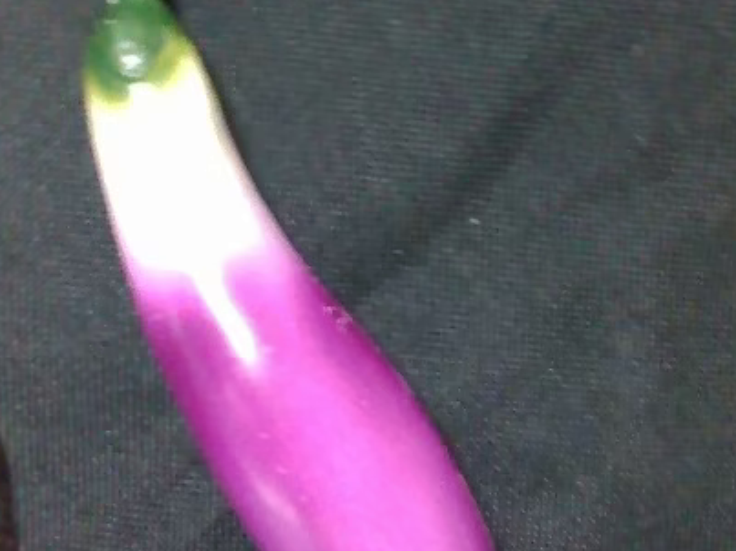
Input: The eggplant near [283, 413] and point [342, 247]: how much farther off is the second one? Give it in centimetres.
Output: 3.9 cm.
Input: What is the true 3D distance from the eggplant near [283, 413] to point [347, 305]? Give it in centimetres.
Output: 4.9 cm.
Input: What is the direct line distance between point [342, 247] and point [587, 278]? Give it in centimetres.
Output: 6.4 cm.
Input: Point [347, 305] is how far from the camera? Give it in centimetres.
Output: 28.1 cm.
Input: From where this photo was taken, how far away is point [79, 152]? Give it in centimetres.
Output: 27.4 cm.
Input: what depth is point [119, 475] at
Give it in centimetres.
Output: 28.7 cm.
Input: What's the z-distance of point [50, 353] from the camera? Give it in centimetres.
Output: 28.1 cm.
